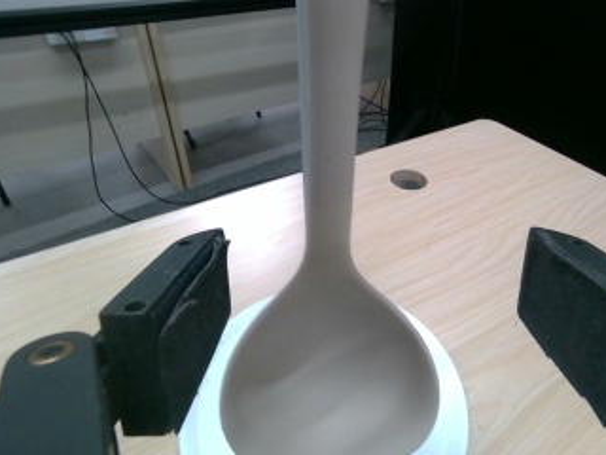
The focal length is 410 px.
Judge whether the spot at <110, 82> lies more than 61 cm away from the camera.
Yes.
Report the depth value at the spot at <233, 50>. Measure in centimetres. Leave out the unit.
143.6
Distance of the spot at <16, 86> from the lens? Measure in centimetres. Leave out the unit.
115.0
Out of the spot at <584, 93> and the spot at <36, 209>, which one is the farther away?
spot at <36, 209>
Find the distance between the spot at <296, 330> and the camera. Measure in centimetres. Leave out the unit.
15.7
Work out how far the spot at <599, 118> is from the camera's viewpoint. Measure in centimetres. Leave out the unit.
102.2
